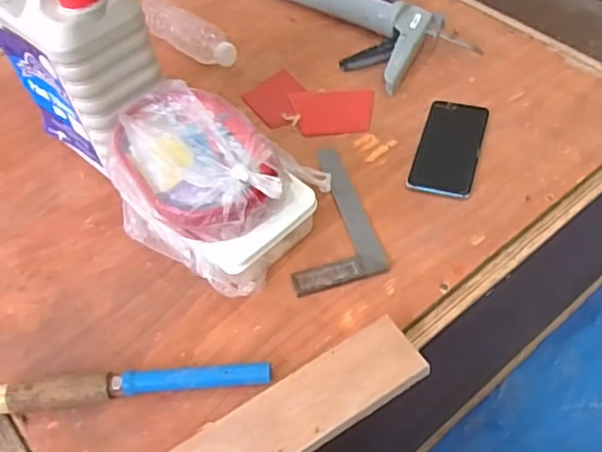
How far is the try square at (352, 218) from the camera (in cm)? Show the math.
Opposite edges: (332, 148), (332, 289)
Physical size across the view ≈ 15.9 cm
Size in pixels = 289 - 148 = 141 px
Focal length ≈ 600 px
Distance = focal length * physical size / size in pixels = 600 * 15.9 / 141 = 67.7 cm
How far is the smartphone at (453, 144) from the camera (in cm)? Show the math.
Opposite edges: (459, 103), (436, 195)
Physical size across the view ≈ 11.6 cm
Size in pixels = sqrt((459 - 436)^2 + (195 - 103)^2) = 95 px
Distance = focal length * physical size / size in pixels = 600 * 11.6 / 95 = 73.3 cm
